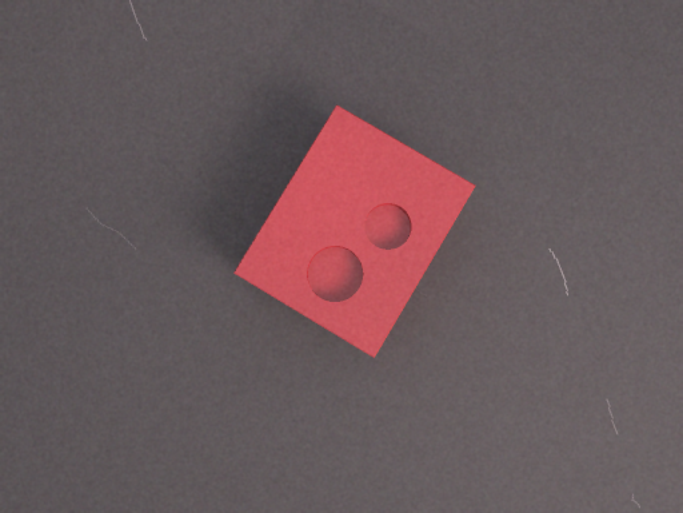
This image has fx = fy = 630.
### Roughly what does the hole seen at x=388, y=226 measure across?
About 2 cm

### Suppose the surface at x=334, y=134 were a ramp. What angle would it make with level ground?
About 0 degrees

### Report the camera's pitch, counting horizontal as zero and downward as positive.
About 85 degrees

